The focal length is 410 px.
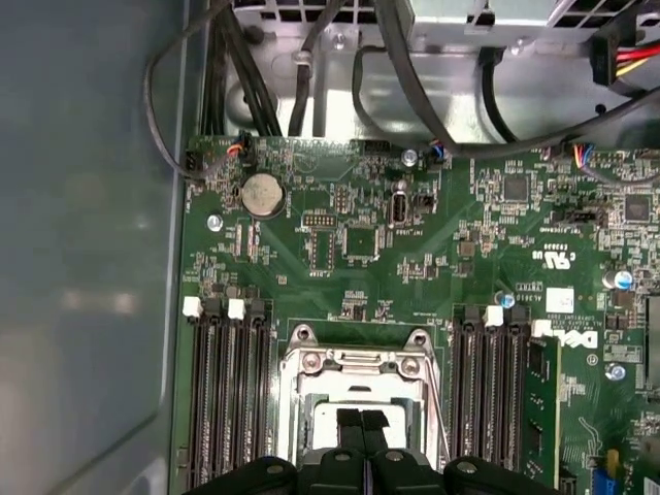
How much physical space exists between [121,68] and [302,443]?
17.6cm

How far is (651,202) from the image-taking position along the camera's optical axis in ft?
0.636

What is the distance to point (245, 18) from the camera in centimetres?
20.8

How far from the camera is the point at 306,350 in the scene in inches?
7.58

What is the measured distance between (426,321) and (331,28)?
0.158 meters

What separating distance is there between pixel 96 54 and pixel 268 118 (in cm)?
9.1

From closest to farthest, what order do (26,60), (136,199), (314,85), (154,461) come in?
(26,60), (136,199), (154,461), (314,85)

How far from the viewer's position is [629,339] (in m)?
0.192

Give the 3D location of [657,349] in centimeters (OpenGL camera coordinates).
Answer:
(15.2, -4.4, -18.6)

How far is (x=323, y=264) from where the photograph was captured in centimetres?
19.9

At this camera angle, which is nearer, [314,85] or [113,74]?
[113,74]

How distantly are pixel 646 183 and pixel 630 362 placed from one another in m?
0.084

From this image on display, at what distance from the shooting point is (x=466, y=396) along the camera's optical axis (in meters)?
0.191

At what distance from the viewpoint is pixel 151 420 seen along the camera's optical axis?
181mm

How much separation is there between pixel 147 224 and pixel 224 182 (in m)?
0.045

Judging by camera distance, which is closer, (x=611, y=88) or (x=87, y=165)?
(x=87, y=165)

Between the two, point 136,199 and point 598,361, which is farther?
point 598,361

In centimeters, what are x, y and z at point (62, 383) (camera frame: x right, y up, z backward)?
(-8.2, -4.0, -12.4)

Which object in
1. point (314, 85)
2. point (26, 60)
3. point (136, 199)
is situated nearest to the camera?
point (26, 60)

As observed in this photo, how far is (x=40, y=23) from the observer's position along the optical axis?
11.2cm

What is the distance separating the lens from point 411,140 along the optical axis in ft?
0.696

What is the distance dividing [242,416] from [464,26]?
0.183m

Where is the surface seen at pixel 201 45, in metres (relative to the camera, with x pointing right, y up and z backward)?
(-0.066, 0.109, -0.212)
